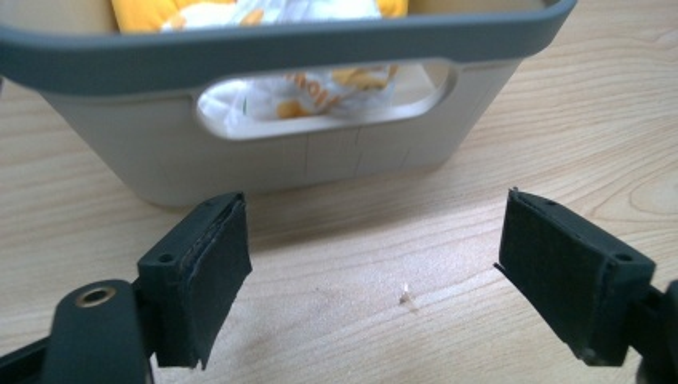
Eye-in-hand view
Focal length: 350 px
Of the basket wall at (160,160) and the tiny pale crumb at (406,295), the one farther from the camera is the tiny pale crumb.
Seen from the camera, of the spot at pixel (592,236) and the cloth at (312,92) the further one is the cloth at (312,92).
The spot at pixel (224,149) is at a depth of 122 mm.
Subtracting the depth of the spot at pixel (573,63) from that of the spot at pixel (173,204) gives -98 mm.
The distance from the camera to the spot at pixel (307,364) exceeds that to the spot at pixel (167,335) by 62 mm.
